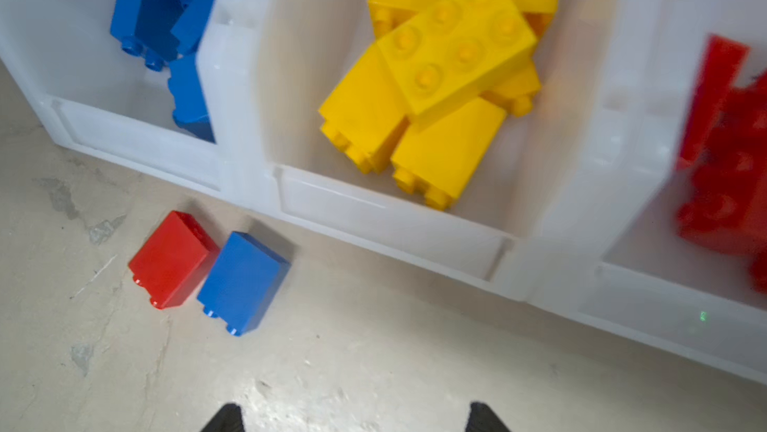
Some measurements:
From what you can see, is the blue block near (250, 270) too wide to fit between fingers opened to 60mm?
A. Yes B. No
-> B. No
To end up at the small yellow brick near (438, 155), should the blue block near (250, 270) be nudged left or right?
A. left B. right
-> B. right
Horizontally in the photo, is the path from the blue lego near (188, 30) to the small yellow brick near (438, 155) to the right or to the left?
A. right B. left
-> A. right
Moving the blue lego near (188, 30) toward the small yellow brick near (438, 155): up or down, as seen in the picture?
A. down B. up
-> A. down
To get the small yellow brick near (438, 155) onto the blue block near (250, 270), is the required image direction down or up?
A. up B. down
-> B. down
